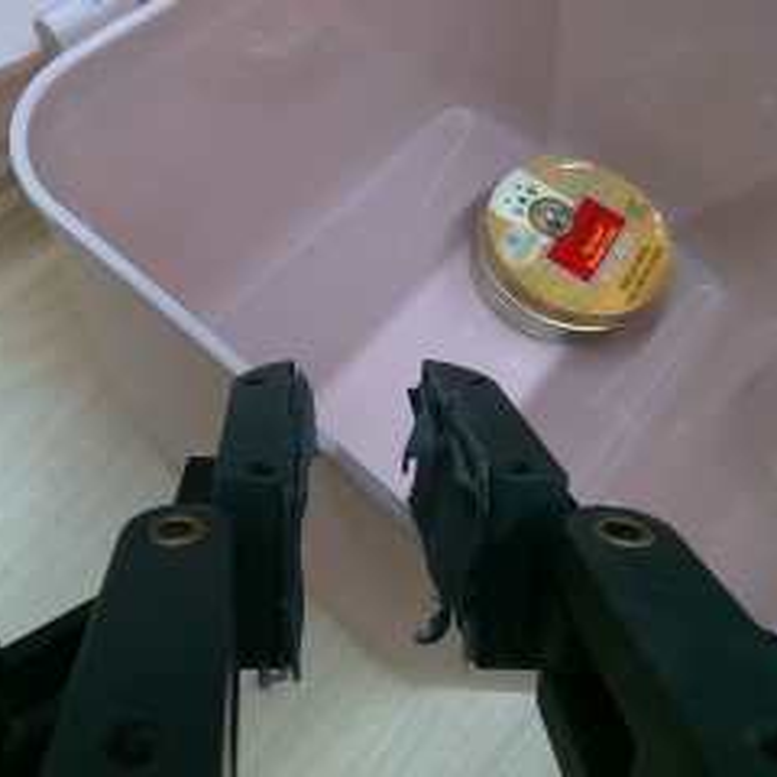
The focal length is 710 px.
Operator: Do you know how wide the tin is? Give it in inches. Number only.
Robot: 2.8
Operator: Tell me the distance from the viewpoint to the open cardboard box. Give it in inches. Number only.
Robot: Open cardboard box not visible.
